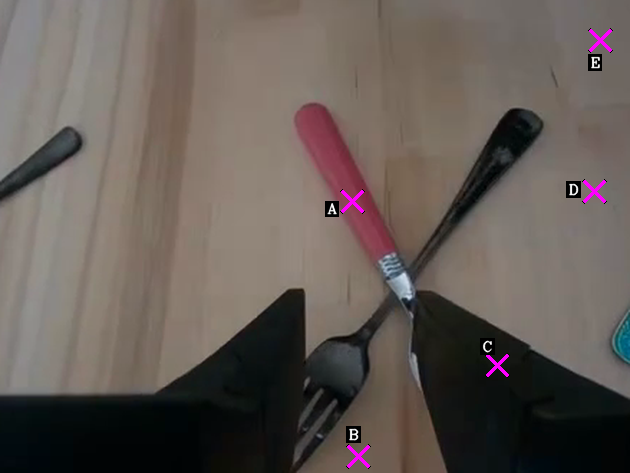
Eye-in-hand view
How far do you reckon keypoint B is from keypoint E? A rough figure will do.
24 centimetres
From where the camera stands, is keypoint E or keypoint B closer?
keypoint B
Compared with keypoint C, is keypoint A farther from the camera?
yes
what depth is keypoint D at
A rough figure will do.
21 centimetres
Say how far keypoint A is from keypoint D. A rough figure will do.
11 centimetres
